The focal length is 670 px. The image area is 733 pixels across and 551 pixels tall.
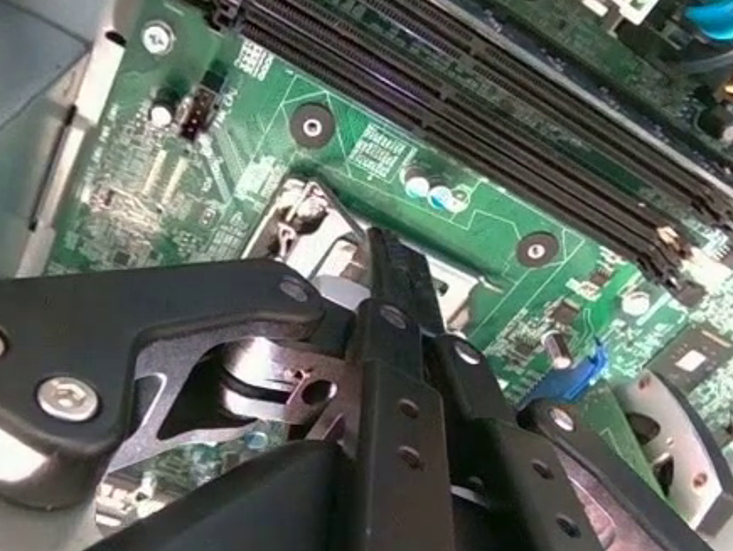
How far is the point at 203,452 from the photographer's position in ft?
0.803

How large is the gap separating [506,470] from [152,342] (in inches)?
2.05

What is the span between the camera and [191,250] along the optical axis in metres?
0.197

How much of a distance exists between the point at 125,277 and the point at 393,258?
2.81 inches

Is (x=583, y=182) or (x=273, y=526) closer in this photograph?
(x=273, y=526)

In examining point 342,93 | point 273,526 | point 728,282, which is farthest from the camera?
point 728,282

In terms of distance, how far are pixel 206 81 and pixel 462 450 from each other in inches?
4.27

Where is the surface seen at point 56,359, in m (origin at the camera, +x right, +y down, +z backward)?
(-0.036, 0.010, -0.075)

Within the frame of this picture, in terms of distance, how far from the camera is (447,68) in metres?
0.169

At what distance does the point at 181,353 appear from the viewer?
0.313 feet

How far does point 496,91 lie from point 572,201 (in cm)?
3.8

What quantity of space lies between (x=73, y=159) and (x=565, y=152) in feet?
0.441

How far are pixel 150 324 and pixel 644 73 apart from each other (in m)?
0.143

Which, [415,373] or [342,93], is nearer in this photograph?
[415,373]

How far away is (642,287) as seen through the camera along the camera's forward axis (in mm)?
210

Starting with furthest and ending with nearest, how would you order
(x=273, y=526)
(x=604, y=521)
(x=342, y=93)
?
(x=342, y=93) > (x=604, y=521) > (x=273, y=526)

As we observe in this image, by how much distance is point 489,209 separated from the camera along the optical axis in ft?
0.635

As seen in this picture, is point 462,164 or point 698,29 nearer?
point 698,29

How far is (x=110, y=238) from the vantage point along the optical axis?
0.634ft

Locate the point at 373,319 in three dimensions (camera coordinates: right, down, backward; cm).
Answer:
(0.1, 0.8, -12.0)

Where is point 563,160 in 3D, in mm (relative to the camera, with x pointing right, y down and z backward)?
(52, -30, -181)

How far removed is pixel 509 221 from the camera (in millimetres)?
196

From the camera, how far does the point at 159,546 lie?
0.063m
